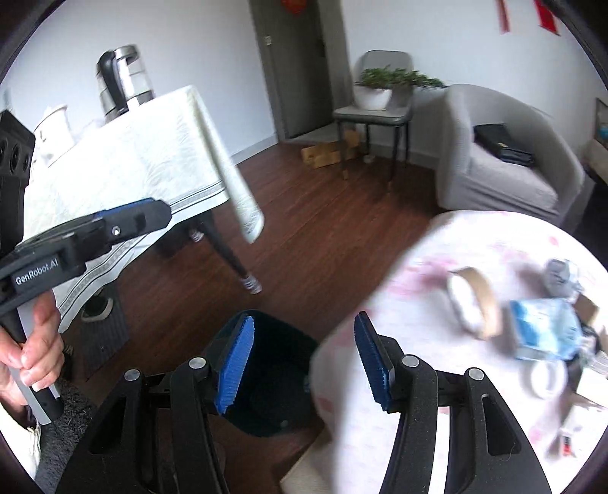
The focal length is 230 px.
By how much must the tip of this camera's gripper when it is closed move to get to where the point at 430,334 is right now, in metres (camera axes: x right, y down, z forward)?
(0.097, 0.023, 0.024)

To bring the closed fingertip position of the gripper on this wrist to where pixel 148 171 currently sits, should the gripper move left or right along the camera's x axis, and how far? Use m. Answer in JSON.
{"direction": "left", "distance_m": 0.315}

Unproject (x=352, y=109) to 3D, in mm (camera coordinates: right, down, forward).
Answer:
(282, -849, 1137)

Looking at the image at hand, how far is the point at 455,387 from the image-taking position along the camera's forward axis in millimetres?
59

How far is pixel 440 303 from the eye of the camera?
16.9cm

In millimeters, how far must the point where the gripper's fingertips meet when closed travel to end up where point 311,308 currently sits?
677

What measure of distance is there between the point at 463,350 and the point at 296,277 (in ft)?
2.546

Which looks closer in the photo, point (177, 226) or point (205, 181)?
point (205, 181)

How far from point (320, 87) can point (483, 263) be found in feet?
8.922

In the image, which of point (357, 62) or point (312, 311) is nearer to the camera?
point (312, 311)

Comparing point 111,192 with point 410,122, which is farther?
point 410,122

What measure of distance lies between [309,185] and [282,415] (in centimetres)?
123.6

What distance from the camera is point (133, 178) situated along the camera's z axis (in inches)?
13.92

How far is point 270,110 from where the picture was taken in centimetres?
192.3

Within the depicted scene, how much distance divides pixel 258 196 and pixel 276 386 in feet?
3.653

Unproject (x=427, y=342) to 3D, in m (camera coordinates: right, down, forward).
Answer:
(0.093, 0.065, 0.149)

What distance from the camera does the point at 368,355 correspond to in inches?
3.55

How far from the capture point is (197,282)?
3.136ft

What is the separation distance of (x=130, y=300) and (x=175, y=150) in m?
0.928

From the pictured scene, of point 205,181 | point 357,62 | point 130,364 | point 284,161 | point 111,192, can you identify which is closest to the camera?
point 111,192

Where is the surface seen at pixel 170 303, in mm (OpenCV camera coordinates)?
(-580, 206, 890)

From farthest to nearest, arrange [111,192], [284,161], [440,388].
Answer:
[284,161]
[111,192]
[440,388]

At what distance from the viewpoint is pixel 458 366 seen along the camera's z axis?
0.130 meters

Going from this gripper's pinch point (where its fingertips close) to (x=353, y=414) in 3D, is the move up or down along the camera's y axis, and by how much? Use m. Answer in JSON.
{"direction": "down", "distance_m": 0.066}

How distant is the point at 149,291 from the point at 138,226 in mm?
1093

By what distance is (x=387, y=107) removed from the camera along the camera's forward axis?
111.5 centimetres

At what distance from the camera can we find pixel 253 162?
1.863m
